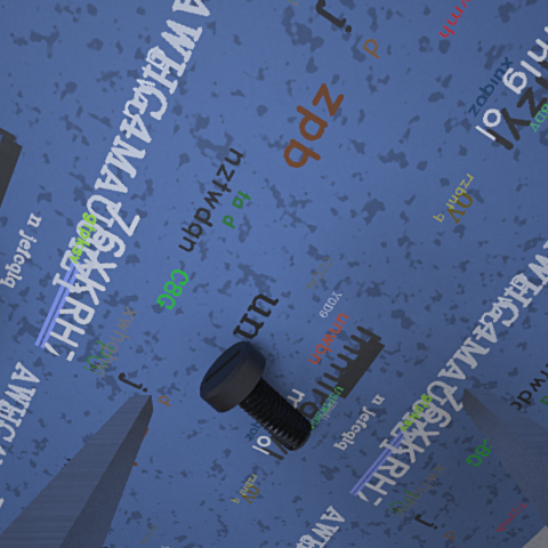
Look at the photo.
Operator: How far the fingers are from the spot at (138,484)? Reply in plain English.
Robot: Approximately 20.1cm.
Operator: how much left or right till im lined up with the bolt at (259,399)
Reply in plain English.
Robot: Approximately 1.4cm left.
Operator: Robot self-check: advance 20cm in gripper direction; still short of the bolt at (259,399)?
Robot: No
